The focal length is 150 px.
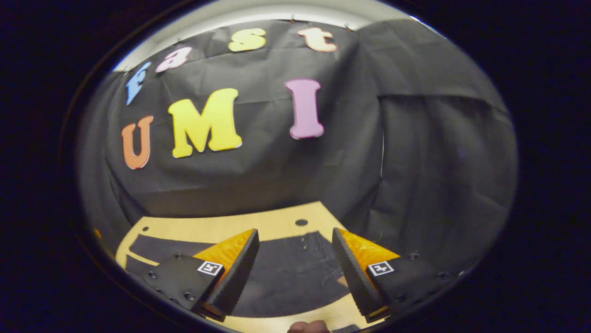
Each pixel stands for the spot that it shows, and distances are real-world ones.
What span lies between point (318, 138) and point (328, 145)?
65 mm

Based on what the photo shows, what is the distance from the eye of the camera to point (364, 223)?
0.874 m

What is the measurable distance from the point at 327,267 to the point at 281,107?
0.679m

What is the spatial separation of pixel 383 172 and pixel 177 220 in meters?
1.185

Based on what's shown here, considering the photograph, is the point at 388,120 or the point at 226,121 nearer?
the point at 226,121

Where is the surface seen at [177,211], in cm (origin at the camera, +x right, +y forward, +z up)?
(-63.1, 56.7, -24.9)

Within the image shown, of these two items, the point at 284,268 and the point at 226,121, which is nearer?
the point at 284,268

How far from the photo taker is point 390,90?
54.2 centimetres

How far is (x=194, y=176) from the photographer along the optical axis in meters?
0.552

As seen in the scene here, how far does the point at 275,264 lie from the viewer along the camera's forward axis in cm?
35.1

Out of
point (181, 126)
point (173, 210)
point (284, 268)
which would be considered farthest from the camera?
point (173, 210)

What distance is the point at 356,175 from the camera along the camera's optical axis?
74.2 centimetres

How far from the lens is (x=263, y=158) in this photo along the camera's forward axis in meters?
0.612

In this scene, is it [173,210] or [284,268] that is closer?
[284,268]

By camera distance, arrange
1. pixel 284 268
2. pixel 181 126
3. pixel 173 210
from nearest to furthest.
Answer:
1. pixel 284 268
2. pixel 181 126
3. pixel 173 210

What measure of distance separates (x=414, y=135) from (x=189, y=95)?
43.48 inches

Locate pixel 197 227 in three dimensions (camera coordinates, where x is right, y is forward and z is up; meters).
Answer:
(-0.459, 0.522, -0.301)

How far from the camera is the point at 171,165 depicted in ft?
1.675

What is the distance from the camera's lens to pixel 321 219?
0.585 meters

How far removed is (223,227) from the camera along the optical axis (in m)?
0.545

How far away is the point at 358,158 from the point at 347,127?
189 mm

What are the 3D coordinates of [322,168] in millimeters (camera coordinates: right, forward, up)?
(124, 713, 12)

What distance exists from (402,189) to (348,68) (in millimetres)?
815
